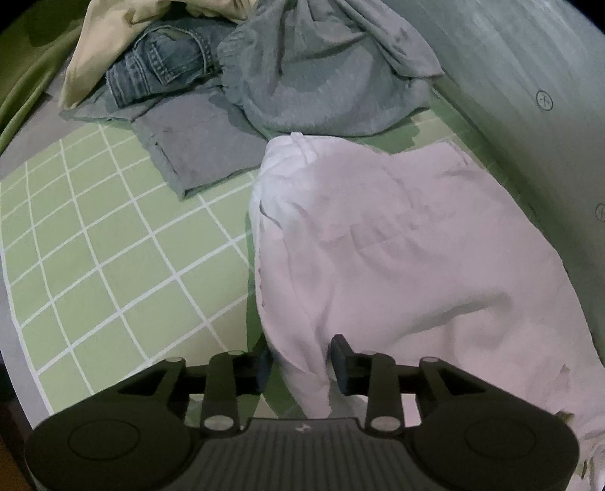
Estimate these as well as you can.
| distance between point <479, 72> and point <157, 48> (cm) | 41.5 |
| grey garment position in the image | <324, 71> |
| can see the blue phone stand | 0 |
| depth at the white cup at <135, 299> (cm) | not in the image |
| green checked bed cover (x, y) | <98, 257> |
